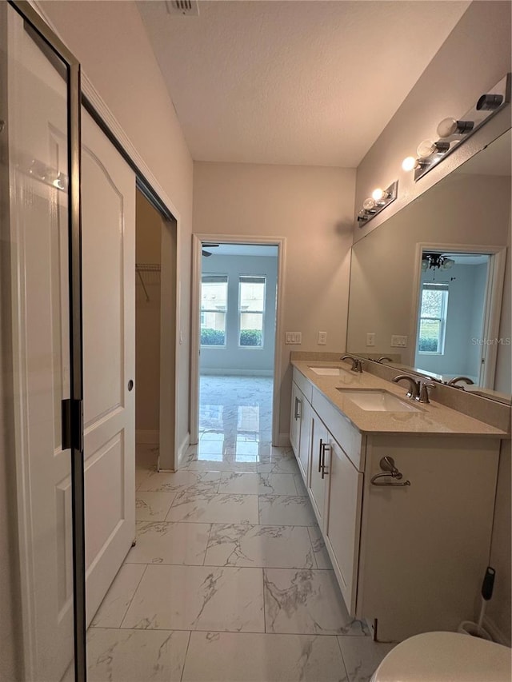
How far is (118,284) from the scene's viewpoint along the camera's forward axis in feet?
4.64

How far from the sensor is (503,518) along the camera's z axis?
1092mm

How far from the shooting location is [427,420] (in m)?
1.25

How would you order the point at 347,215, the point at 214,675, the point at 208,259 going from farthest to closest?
the point at 208,259 > the point at 347,215 > the point at 214,675

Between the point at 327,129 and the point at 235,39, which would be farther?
the point at 327,129

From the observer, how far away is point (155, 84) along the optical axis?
1.73 meters

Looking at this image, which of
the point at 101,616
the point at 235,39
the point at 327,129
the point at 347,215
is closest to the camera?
the point at 101,616

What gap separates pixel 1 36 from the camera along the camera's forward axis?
65cm

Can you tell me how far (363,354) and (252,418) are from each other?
1953mm

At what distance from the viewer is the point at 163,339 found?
7.82 ft

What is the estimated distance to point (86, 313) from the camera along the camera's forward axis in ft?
3.77

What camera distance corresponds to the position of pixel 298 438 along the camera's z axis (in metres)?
2.46

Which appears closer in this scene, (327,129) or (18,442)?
(18,442)

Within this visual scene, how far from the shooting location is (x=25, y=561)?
2.63ft

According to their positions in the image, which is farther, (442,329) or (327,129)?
(327,129)

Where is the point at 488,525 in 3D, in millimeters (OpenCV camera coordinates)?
(903, 718, 1132)

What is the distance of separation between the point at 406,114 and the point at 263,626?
298 cm

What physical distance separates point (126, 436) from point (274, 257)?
5.80 m

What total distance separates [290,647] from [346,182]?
10.9ft

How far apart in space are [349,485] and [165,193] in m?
2.08

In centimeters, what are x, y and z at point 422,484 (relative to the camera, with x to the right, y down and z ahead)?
(64, 55, 113)

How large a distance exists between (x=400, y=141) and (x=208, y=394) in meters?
4.30

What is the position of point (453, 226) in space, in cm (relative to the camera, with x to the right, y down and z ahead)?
(104, -60, 153)
